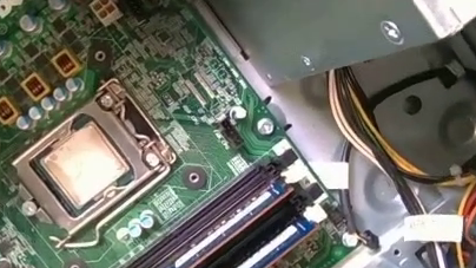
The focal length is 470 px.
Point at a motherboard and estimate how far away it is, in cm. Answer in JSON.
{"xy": [54, 141], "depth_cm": 22.3}
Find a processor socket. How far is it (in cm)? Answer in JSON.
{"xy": [105, 154], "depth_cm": 22.3}
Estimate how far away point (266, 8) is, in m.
0.17
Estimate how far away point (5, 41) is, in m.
0.22
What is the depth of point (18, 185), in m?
0.23
